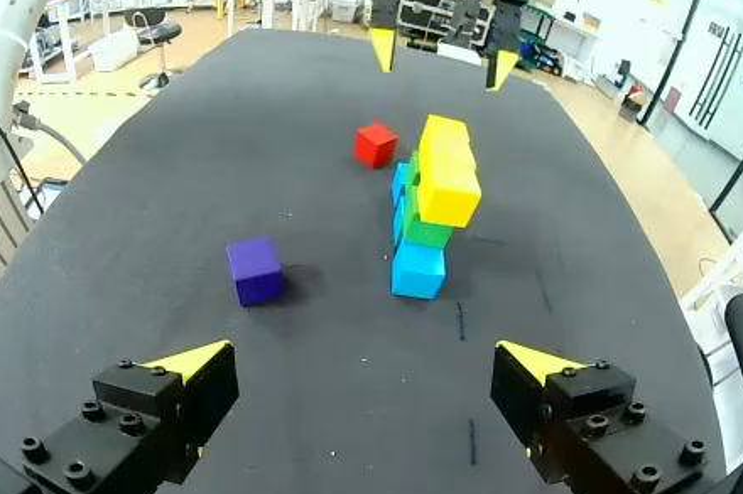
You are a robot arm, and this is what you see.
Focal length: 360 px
The estimate for the length of the purple cube at (257, 268) is 42 mm.
Measured from the camera, the purple cube at (257, 268) is 209 mm away.
